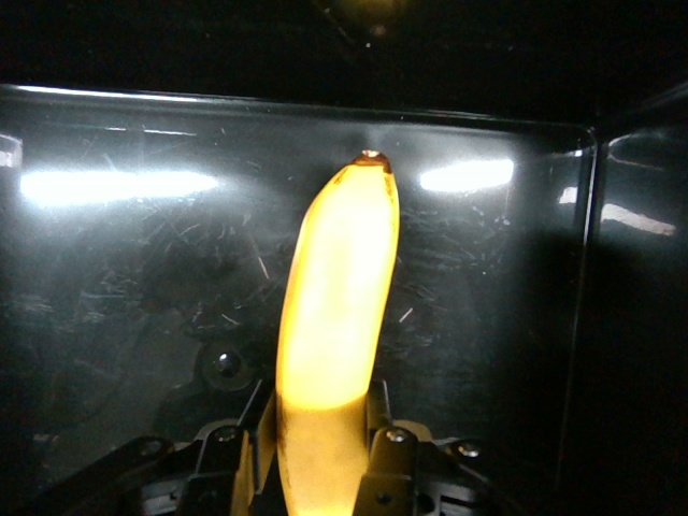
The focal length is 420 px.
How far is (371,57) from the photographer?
0.130 metres

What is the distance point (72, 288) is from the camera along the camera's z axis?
17.3 centimetres

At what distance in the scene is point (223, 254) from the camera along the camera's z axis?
0.567ft

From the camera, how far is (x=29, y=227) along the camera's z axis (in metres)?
0.169

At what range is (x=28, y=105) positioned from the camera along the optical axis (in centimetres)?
16.5

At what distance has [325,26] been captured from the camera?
113 millimetres

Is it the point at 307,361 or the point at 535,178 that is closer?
the point at 307,361

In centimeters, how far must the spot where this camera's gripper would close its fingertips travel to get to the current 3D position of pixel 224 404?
4.5

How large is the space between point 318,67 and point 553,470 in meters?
0.195

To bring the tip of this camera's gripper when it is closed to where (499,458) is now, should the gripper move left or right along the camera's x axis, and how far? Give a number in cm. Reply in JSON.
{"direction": "right", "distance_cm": 5.0}

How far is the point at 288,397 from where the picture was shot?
0.139 metres

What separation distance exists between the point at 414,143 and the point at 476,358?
0.095 metres

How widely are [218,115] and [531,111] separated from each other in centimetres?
12.6

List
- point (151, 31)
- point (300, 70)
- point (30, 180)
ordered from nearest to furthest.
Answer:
point (151, 31)
point (300, 70)
point (30, 180)

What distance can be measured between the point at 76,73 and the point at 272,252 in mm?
97

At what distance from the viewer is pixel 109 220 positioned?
170 millimetres

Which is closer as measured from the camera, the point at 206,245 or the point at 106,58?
the point at 106,58

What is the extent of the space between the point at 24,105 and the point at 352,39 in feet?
0.453

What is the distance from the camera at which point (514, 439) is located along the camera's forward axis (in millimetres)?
184

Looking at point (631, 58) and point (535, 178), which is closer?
point (631, 58)

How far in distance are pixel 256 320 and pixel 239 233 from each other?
1.46 inches

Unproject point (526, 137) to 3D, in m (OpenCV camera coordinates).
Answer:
(0.074, -0.052, 0.172)

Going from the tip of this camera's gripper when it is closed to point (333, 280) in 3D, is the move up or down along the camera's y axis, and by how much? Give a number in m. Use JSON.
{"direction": "up", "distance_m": 0.057}

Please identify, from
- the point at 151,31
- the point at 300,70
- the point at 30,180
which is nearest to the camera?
the point at 151,31

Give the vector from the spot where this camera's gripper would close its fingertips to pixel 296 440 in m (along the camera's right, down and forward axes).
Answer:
(-0.007, -0.003, -0.025)

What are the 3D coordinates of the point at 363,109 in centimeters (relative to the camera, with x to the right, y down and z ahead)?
(0.7, -6.2, 16.9)

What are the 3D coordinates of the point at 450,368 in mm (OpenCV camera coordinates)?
(45, 46, 180)
